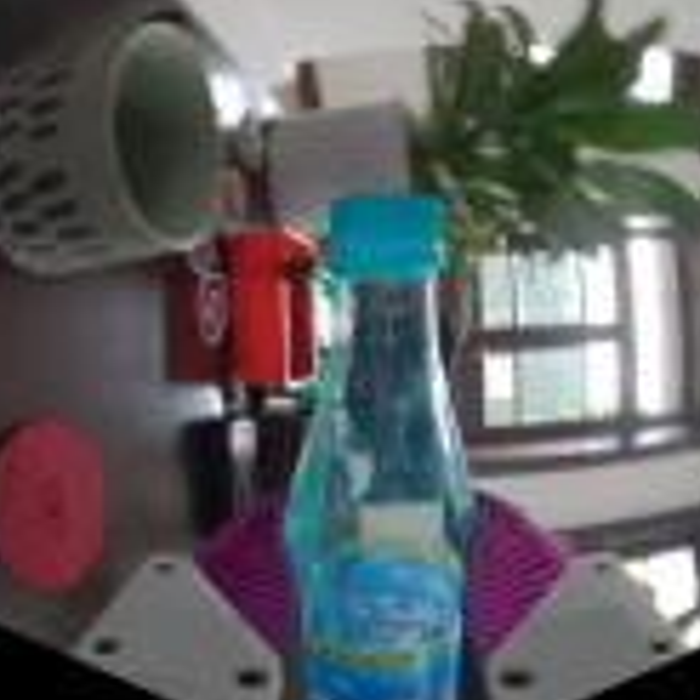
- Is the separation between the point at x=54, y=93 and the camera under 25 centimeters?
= Yes
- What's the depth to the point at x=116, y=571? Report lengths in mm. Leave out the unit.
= 233
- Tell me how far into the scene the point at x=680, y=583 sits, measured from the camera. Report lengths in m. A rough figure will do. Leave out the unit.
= 2.67
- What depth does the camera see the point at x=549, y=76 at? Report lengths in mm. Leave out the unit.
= 425
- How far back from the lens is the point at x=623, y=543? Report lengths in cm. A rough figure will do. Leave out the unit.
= 291
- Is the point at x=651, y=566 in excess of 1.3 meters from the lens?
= Yes
